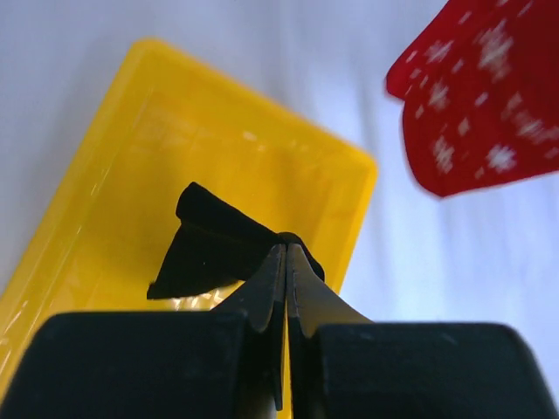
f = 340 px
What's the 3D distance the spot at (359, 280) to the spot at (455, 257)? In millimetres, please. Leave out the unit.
150
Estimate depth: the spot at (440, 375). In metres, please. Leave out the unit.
0.03
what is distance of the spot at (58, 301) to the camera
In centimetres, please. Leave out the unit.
29
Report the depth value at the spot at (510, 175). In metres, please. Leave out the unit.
0.21
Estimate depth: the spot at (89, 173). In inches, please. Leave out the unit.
10
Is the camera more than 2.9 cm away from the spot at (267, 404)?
Yes.
